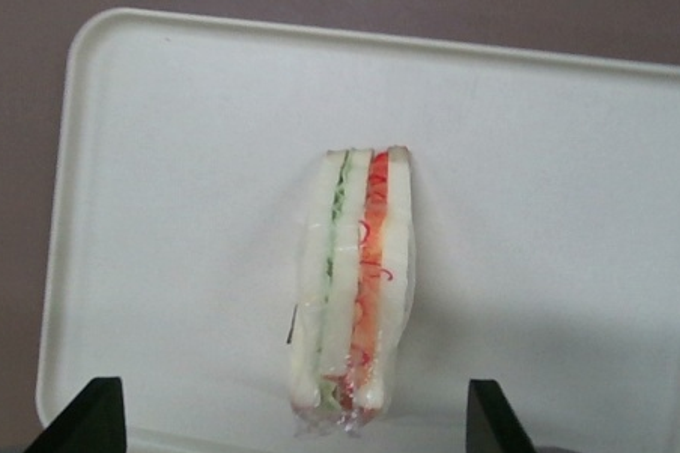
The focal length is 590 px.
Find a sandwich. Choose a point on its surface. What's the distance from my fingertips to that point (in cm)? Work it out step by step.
Where the fingertips would meet: pixel (300, 387), depth ≈ 16.3 cm
Sandwich: pixel (351, 279), depth ≈ 26.4 cm
Forward = object depth − fingertip depth = 26.4 − 16.3 = 10.1 cm
Right of the fingertips ≈ 1.5 cm
Down from the fingertips ≈ -1.7 cm
Total distance = √(forward² + right² + down²) = √(10.1² + 1.5² + (-1.7)²) = 10.4 cm
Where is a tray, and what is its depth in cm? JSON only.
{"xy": [566, 224], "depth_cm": 32.0}
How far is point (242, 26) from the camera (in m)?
0.33
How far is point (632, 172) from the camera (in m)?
0.32
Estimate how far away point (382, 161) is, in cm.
31.7
